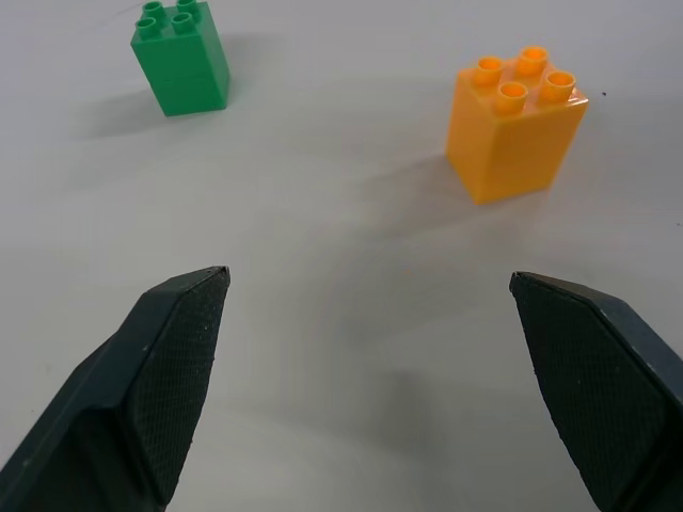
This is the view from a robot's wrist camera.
Between the orange-yellow cube at (515, 123) and pixel (152, 330), what's the distance?
Answer:
13.1 cm
Along the viewing direction, how far away is pixel (430, 430)?
Answer:
11.6 cm
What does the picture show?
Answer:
A robot gripper's two dark fingers are open over a pale surface, with a green toy brick and an orange toy brick standing beyond them.
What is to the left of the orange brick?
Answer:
A green brick is to the left of the orange brick, a bit farther back.
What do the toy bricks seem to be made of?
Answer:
They seem to be made of plastic.
Between pixel (122, 105) and pixel (152, 330), which is further from where the shot was taken?
Answer:
Pixel (122, 105)
How much distance separates the camera from the orange-yellow cube at (515, 123)?
Answer:
14.2 cm
